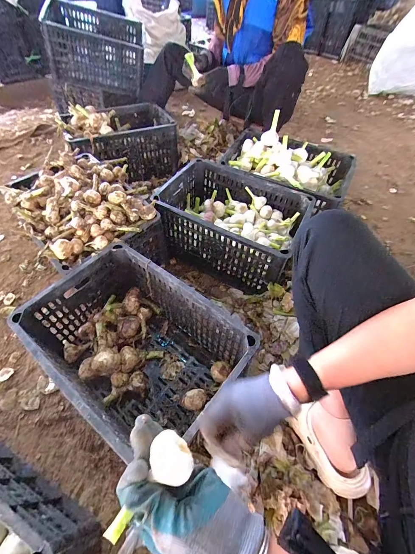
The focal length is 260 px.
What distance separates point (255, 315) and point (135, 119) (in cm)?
126.2

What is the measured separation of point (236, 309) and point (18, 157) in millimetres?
1456

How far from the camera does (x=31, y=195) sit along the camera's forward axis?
0.734m

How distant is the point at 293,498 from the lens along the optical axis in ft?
1.575

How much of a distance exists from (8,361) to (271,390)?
730mm

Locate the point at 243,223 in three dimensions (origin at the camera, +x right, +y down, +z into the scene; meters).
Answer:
(0.121, -0.179, 0.870)

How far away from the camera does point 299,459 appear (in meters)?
0.576

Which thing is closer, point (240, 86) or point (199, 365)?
point (199, 365)

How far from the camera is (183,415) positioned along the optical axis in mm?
606

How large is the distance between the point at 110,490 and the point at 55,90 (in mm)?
1967

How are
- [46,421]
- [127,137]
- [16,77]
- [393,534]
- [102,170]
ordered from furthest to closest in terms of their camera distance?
[16,77], [127,137], [102,170], [46,421], [393,534]

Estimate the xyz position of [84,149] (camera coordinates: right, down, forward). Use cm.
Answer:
(-48.3, -49.9, 102.3)

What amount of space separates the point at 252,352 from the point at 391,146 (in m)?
1.862

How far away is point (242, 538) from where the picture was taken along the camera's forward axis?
9.03 inches

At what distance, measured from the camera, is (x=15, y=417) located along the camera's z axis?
62.6cm

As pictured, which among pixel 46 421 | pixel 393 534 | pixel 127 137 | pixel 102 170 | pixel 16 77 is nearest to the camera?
pixel 393 534

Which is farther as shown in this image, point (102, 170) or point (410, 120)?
point (410, 120)

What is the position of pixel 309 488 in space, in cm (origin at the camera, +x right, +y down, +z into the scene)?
(20.7, 42.9, 52.8)

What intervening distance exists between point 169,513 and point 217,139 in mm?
1303

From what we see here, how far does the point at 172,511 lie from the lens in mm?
238

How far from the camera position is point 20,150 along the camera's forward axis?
1437 millimetres

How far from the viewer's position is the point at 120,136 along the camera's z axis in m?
1.065

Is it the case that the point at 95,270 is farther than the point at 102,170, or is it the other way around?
the point at 102,170
